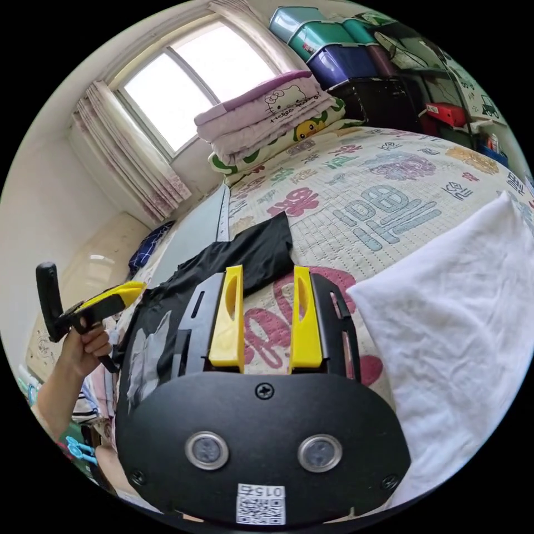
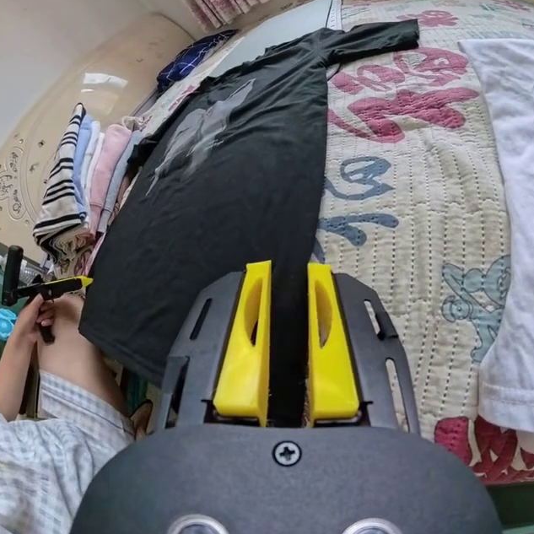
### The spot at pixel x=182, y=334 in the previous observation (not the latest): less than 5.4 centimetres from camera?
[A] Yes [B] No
[B]

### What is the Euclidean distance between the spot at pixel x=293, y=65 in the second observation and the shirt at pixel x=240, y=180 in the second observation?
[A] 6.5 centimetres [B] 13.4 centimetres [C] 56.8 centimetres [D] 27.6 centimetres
[D]

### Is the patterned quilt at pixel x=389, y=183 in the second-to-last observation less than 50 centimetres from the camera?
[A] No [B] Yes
[B]

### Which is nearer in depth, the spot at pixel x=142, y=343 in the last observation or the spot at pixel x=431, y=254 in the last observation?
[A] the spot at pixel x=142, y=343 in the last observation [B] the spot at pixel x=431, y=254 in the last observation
[B]

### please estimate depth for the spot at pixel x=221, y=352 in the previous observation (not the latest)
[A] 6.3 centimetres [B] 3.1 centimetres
[A]

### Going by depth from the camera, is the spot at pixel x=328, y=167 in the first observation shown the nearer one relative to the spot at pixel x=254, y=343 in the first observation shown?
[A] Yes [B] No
[B]

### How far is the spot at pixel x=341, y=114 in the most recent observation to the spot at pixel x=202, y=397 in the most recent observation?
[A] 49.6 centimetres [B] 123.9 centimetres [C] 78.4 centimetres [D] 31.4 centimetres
[D]

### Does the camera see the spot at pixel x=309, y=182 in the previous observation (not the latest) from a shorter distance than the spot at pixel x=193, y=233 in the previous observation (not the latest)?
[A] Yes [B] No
[A]

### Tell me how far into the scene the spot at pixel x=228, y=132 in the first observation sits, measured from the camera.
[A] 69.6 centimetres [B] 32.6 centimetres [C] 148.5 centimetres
[A]

